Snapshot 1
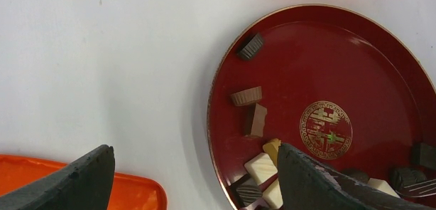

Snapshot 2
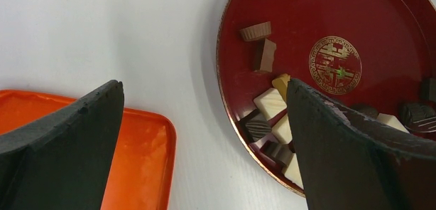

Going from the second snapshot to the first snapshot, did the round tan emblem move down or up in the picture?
down

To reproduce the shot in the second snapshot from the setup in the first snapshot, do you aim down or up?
down

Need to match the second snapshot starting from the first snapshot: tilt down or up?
down

